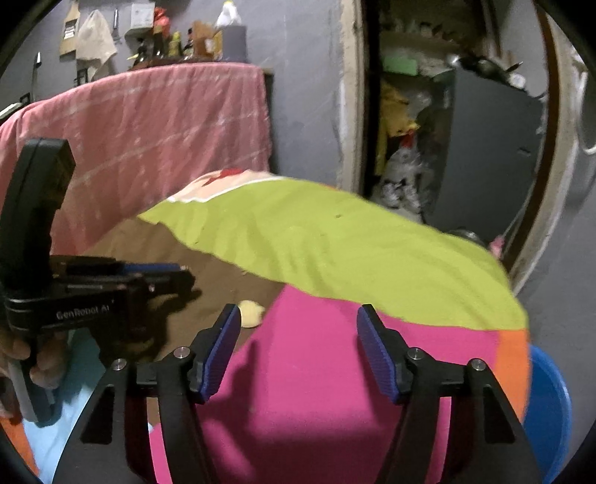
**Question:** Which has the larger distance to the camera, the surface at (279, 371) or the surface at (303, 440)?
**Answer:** surface at (279, 371)

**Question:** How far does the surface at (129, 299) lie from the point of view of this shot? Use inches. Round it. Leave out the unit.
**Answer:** 4

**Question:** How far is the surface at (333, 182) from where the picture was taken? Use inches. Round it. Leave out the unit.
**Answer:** 27

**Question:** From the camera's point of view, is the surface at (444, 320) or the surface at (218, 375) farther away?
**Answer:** surface at (444, 320)

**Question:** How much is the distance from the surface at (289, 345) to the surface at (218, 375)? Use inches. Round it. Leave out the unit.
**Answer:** 3

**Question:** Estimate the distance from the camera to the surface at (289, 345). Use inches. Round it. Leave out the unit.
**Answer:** 5

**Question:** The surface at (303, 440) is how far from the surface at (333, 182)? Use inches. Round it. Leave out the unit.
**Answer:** 27

